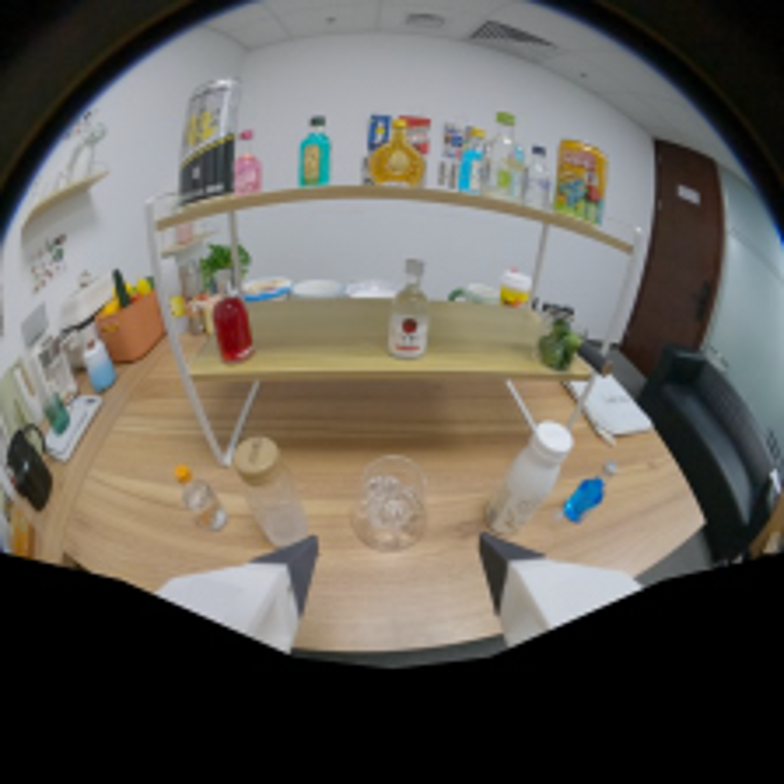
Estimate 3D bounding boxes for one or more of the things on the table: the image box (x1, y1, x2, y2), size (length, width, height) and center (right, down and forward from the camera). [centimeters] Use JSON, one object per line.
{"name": "glass jar with lid", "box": [234, 438, 308, 546], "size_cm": [4.3, 3.9, 14.7], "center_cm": [-10.4, 10.9, 26.0]}
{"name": "white bottle", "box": [486, 420, 574, 536], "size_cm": [4.9, 3.8, 15.0], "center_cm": [13.5, 10.2, 28.8]}
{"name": "clear drinking glass", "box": [354, 455, 427, 550], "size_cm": [7.6, 7.4, 7.2], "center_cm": [-0.4, 12.4, 31.2]}
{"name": "small blue bottle", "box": [564, 462, 616, 522], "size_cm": [3.8, 2.9, 9.6], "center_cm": [24.9, 12.7, 31.0]}

